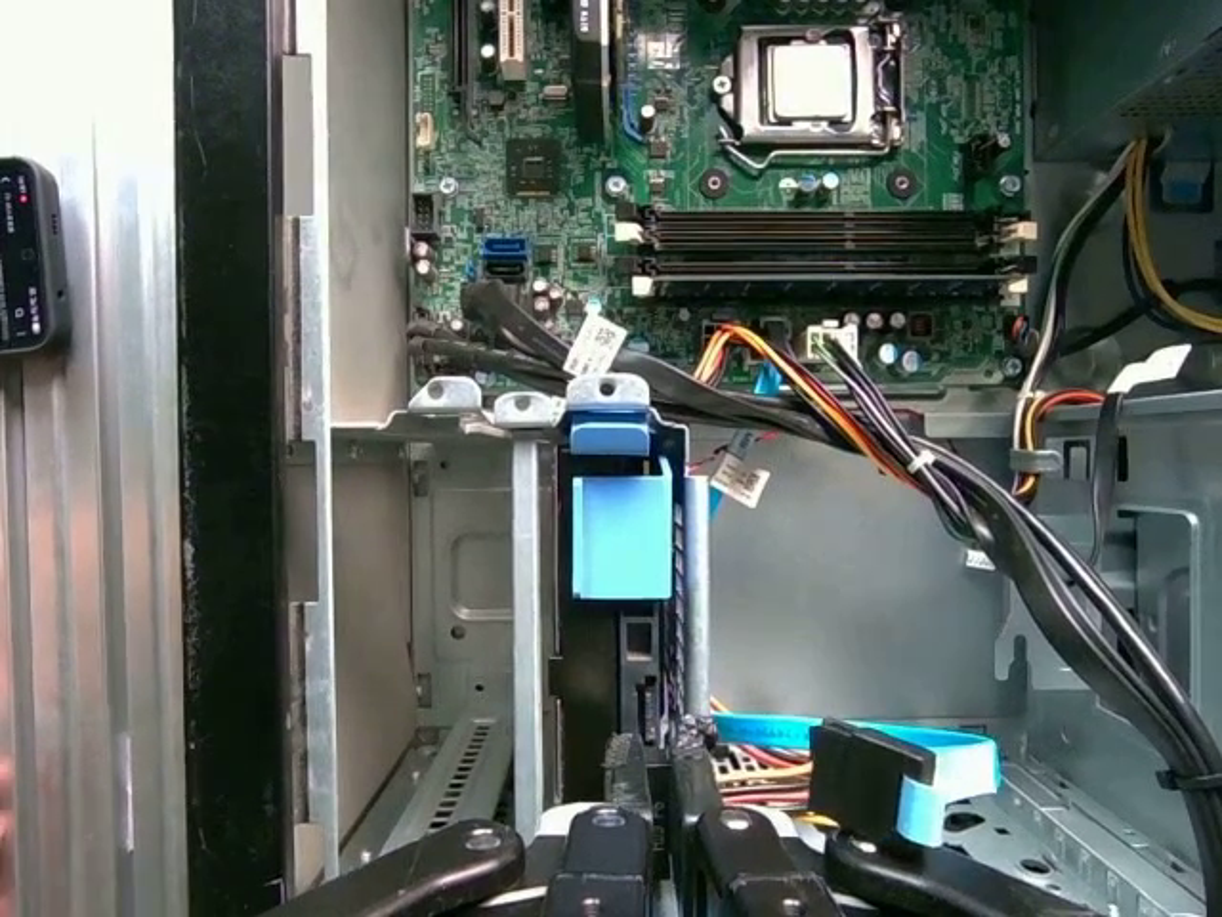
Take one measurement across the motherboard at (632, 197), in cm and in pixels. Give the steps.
Actual span ~ 24.2 cm
Endpoints: (413, 197), (1024, 197)
Span in the image = 1024 - 413 = 611 px
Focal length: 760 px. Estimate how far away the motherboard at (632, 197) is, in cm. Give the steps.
Distance from the camera = focal length * actual span / span in the image = 760 * 24.2 / 611 = 30.1 cm
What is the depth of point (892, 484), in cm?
31.9
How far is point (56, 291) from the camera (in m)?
0.304
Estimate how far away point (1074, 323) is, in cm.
30.8
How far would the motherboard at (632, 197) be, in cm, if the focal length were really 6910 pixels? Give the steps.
Distance from the camera = focal length * actual span / span in the image = 6910 * 24.2 / 611 = 273.7 cm
